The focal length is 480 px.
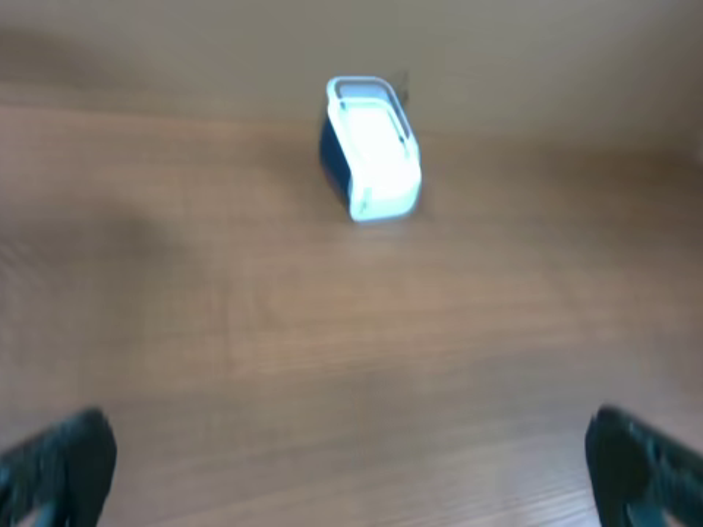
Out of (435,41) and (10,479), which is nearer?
(10,479)

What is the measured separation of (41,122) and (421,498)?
1.769 feet

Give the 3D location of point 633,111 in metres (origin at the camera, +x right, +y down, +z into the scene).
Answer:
(0.484, -0.260, 0.808)

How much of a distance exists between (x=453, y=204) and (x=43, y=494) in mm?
559

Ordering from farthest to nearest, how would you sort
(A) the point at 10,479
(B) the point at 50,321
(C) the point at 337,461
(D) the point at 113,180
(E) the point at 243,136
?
(E) the point at 243,136
(D) the point at 113,180
(B) the point at 50,321
(C) the point at 337,461
(A) the point at 10,479

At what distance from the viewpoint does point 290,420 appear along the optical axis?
348 millimetres

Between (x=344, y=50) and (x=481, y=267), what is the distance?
0.318 meters

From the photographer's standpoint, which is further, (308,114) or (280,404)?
(308,114)

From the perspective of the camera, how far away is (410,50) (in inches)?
24.25

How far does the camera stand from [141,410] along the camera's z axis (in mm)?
327

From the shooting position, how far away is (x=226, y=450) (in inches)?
12.70

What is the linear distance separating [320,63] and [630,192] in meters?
0.514

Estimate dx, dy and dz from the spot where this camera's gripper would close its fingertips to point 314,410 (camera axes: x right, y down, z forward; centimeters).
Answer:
(-2.7, 7.7, 26.3)

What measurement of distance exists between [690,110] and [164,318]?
939 mm

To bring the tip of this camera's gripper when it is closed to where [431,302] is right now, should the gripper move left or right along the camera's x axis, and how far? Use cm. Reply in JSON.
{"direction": "right", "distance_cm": 7.9}

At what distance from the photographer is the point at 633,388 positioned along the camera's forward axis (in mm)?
449

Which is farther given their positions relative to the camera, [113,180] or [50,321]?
[113,180]

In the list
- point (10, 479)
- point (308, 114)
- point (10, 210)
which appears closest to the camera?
point (10, 479)

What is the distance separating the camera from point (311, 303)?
0.430 meters

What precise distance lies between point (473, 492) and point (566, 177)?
53.1 cm

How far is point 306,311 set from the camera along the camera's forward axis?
422mm

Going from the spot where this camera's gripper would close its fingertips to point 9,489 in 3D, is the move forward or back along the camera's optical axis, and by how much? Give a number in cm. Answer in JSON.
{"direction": "back", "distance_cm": 2.7}

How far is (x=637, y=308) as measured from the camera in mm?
537

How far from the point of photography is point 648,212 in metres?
0.701

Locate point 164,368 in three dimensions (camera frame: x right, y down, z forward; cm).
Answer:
(-13.9, 7.8, 35.3)

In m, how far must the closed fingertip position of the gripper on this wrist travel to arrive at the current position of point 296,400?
0.277

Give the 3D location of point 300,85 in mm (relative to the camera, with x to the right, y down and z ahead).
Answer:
(-65, -229, 613)
